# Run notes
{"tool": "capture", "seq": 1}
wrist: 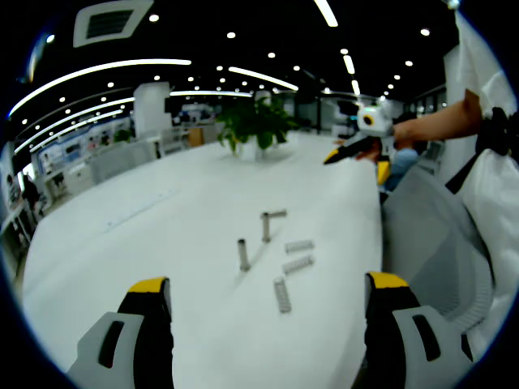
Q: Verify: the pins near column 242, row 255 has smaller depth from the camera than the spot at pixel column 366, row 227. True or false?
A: true
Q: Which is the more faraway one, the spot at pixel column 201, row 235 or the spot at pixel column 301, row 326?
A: the spot at pixel column 201, row 235
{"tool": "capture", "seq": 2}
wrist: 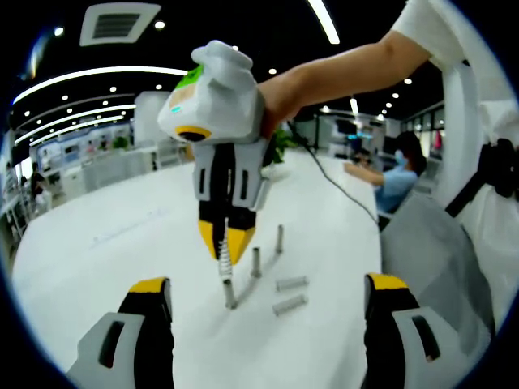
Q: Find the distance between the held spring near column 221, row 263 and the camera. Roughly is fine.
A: 7 inches
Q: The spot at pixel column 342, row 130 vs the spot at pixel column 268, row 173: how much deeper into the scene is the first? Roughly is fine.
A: 148 inches
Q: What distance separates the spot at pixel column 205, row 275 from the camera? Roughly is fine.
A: 10 inches
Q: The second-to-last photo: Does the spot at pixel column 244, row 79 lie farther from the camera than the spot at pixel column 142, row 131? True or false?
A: true
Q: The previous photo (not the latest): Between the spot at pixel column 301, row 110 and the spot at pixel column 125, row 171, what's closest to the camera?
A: the spot at pixel column 125, row 171
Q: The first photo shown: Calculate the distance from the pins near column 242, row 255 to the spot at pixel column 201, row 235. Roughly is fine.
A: 5 inches
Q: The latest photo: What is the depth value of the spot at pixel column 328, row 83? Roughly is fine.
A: 7 inches
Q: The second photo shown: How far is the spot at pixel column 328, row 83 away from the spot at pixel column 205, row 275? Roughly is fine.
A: 13 inches
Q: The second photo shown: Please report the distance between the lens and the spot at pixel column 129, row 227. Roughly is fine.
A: 14 inches
